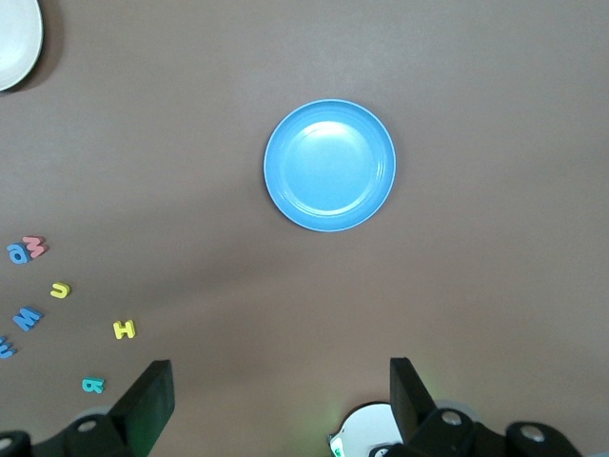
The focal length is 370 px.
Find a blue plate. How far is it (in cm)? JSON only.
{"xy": [330, 152], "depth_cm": 56.4}
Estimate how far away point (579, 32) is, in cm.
53.2
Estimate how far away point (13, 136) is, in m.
0.541
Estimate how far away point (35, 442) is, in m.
0.692
